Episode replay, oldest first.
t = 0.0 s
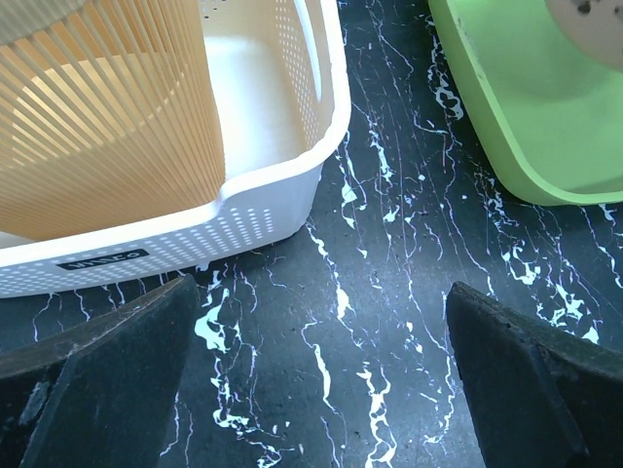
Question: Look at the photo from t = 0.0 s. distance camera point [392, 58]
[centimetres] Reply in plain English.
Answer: Its depth is about 47.4 cm.

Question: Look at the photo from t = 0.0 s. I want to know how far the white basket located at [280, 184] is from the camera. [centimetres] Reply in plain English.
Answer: Its depth is about 23.8 cm.

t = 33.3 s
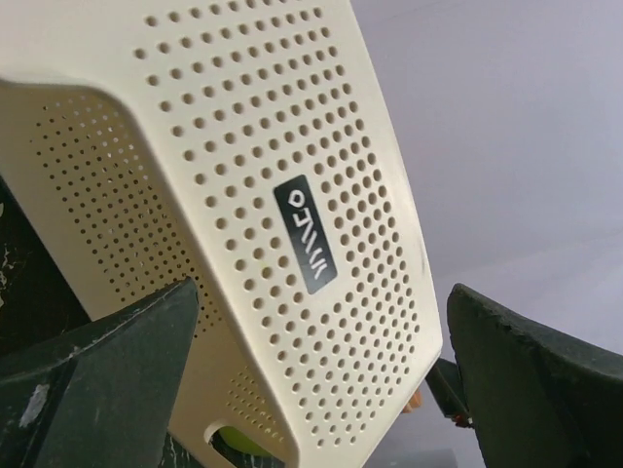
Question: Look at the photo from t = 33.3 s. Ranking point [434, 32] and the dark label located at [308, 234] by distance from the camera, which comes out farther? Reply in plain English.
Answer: Point [434, 32].

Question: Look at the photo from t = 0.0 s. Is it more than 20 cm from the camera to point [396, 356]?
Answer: yep

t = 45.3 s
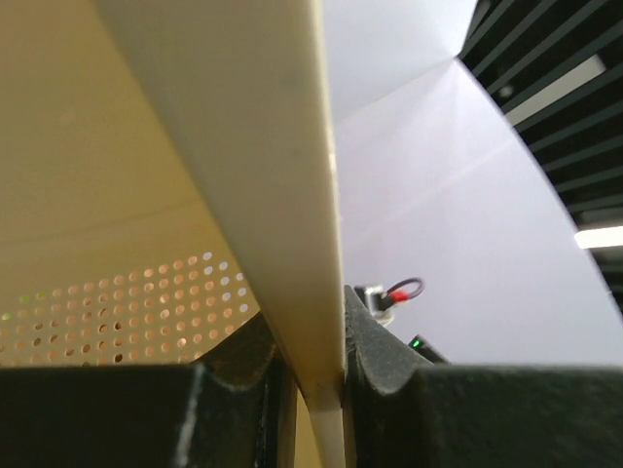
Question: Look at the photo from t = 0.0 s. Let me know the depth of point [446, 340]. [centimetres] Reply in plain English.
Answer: Maybe 39.7 cm.

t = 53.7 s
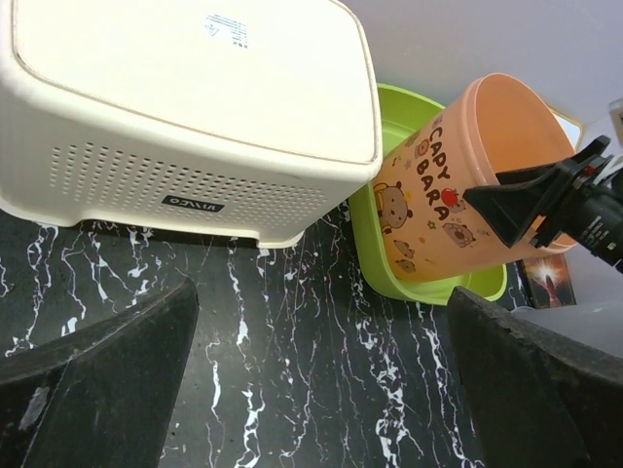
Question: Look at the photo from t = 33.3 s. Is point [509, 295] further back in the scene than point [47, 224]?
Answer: yep

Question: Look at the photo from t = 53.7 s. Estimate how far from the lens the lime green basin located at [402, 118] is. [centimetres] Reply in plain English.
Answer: About 74.4 cm from the camera.

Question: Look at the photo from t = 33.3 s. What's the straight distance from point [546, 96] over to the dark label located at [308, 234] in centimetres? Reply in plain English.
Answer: Approximately 67.4 cm.

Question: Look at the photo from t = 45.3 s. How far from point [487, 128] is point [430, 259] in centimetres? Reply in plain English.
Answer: They're about 33.9 cm apart.

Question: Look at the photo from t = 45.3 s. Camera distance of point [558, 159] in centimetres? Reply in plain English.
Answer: 229.4 cm.

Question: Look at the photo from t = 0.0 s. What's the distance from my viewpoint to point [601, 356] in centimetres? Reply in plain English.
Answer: Somewhere near 8.1 cm.

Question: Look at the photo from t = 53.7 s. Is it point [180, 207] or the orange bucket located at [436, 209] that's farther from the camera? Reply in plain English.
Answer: The orange bucket located at [436, 209] is farther.

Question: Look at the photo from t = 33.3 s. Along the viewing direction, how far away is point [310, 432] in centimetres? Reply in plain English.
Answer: I'd estimate 21.8 cm.

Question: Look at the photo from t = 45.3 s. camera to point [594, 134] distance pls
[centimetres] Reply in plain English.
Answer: Roughly 199.4 cm from the viewpoint.

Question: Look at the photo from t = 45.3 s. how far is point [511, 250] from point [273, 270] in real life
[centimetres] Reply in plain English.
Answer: I get 96.3 cm.

